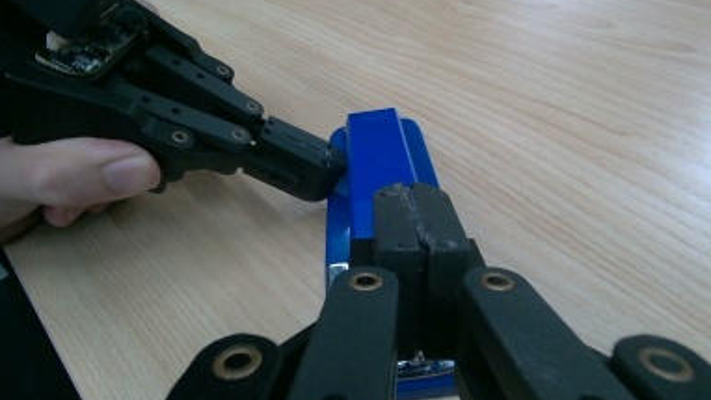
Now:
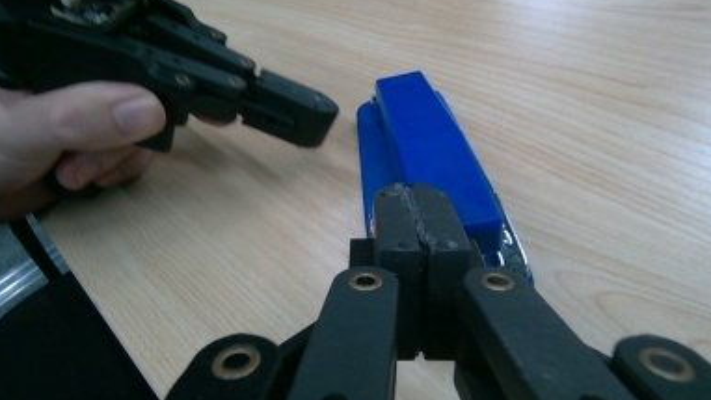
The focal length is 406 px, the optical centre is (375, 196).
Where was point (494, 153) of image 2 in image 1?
[464, 195]
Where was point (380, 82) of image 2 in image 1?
[352, 117]
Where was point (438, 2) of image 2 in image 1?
[428, 13]
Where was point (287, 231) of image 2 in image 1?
[247, 264]
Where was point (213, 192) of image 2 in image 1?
[176, 212]
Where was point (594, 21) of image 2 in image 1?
[584, 52]
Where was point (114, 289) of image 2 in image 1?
[66, 312]
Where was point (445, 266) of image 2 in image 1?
on the gripper
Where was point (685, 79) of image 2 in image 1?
[665, 129]
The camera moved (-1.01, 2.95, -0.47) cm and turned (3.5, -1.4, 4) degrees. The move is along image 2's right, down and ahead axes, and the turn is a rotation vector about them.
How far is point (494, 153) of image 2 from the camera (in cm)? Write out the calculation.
Match in image 1: (464, 195)
Lens distortion: small
With the camera's turn undone = (464, 195) rotated by (-3.5, 1.4, -4) degrees = (475, 213)
Parallax in y = 213 - 153 = 60 px
Pixels from centre = 213 - 196 = 17 px
Depth = (focal length · move down - pixels from centre · move ahead) / parallax = (406 · 2.95 - 17 · (-0.47)) / 60 = (1197.7 - (-7.99)) / 60 = 1205.69 / 60 = 20.1 cm
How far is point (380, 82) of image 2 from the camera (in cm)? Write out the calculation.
Match in image 1: (352, 117)
Lens distortion: small
With the camera's turn undone = (352, 117) rotated by (-3.5, 1.4, -4) degrees = (358, 144)
Parallax in y = 144 - 82 = 62 px
Pixels from centre = 144 - 196 = -52 px
Depth = (focal length · move down - pixels from centre · move ahead) / parallax = (406 · 2.95 - (-52) · (-0.47)) / 62 = (1197.7 - 24.44) / 62 = 1173.26 / 62 = 18.9 cm
